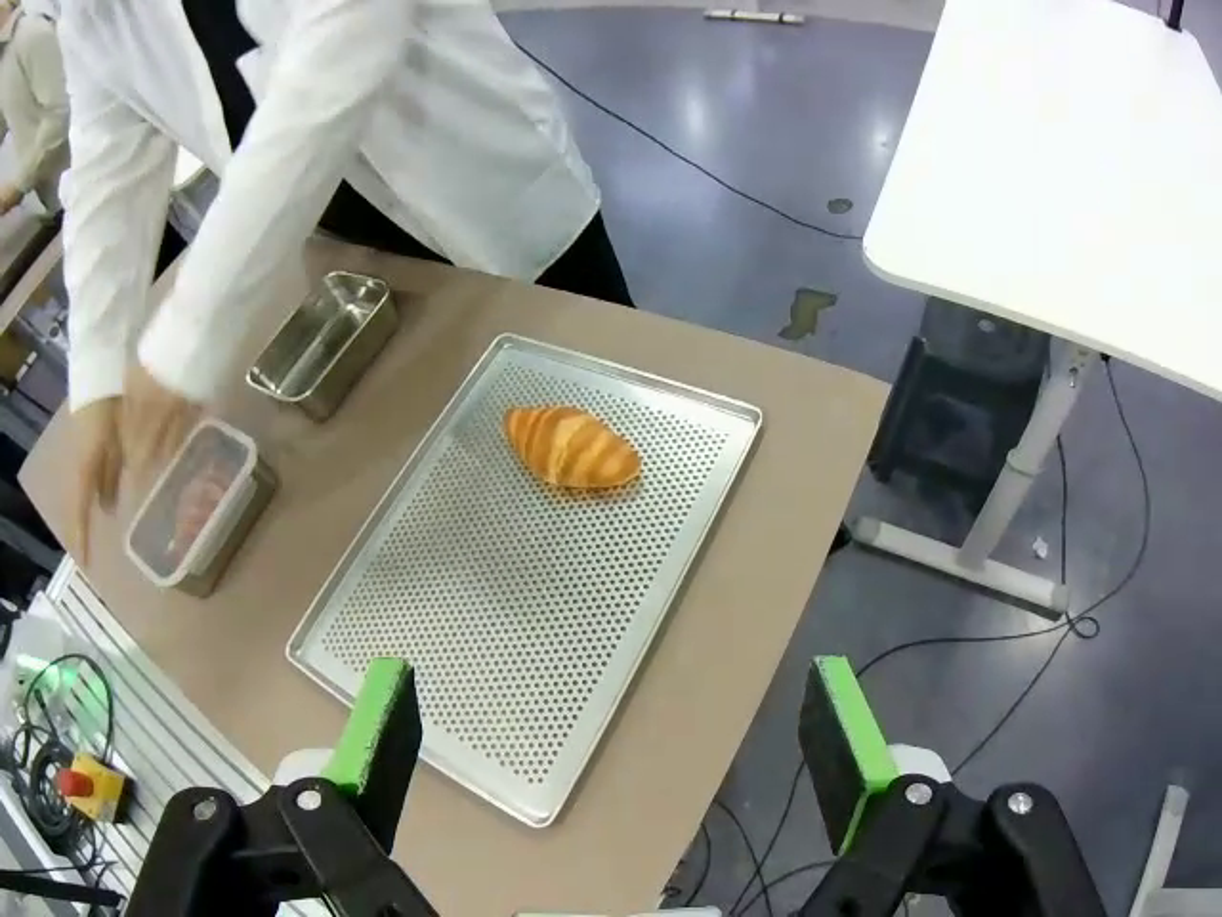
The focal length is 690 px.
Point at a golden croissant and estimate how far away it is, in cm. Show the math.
Pixel: (569, 449)
Opposite edges: (512, 449), (636, 449)
Size in the image = 636 - 512 = 124 px
True size ≈ 11.7 cm
Distance from the camera = focal length · true size / size in the image = 690 · 11.7 / 124 = 65.1 cm
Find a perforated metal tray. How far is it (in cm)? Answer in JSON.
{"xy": [499, 612], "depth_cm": 58.5}
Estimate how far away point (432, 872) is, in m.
0.480
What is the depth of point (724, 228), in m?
2.053
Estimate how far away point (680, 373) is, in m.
0.674
